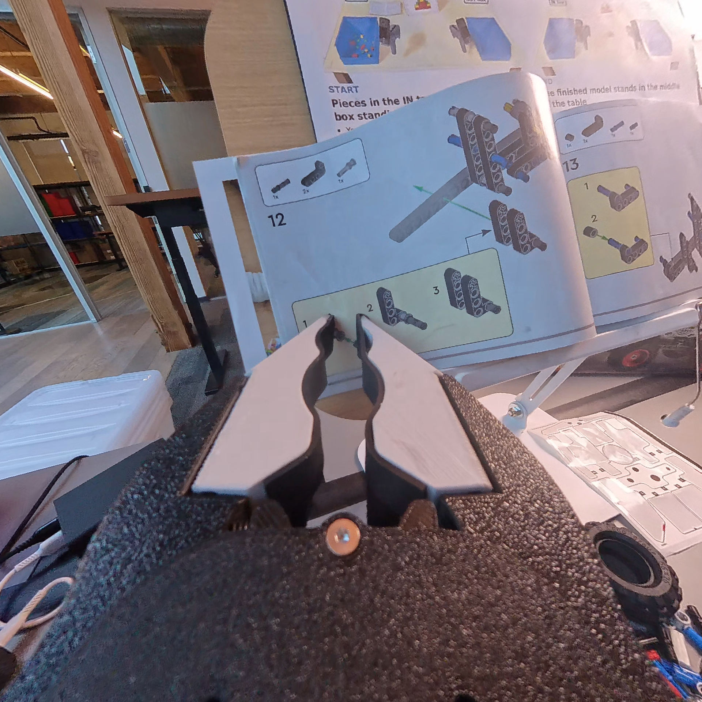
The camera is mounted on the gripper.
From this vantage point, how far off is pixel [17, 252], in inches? 151 in.
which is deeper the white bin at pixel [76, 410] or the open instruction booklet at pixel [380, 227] The white bin.
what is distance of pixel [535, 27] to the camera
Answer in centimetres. 18 cm.
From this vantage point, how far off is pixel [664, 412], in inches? 13 in.
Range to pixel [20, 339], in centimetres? 291 cm.
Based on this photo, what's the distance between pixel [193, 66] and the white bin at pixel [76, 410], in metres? 3.40 m.
